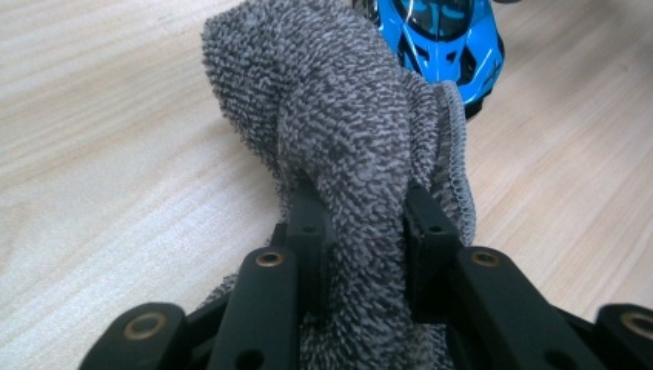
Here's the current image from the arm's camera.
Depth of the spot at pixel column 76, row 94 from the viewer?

12.9 cm.

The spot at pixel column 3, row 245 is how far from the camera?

10.9 cm.

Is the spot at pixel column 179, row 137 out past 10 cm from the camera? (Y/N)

Y.

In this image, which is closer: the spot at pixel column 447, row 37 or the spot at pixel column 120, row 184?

The spot at pixel column 120, row 184.

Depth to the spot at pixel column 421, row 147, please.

9.4 cm.

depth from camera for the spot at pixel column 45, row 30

13.3 cm.

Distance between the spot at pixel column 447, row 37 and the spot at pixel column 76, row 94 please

15.5 cm.

